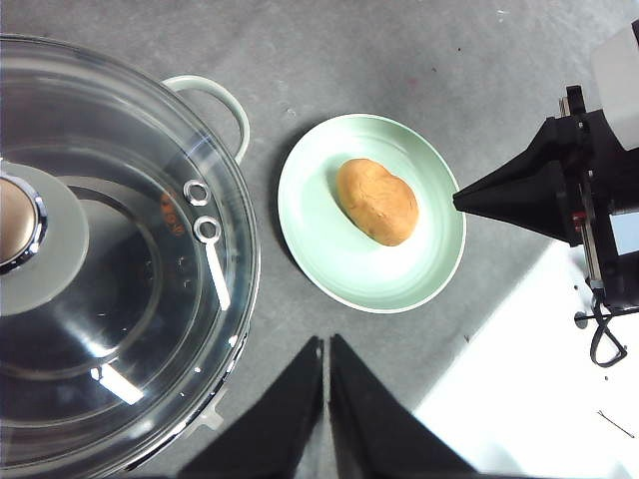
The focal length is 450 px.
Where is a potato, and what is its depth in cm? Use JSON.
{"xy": [375, 199], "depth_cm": 42.3}
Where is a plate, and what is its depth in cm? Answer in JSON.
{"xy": [371, 276], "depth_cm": 45.2}
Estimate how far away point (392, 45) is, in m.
0.54
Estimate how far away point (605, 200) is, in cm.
24.2
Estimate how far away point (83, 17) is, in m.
0.42
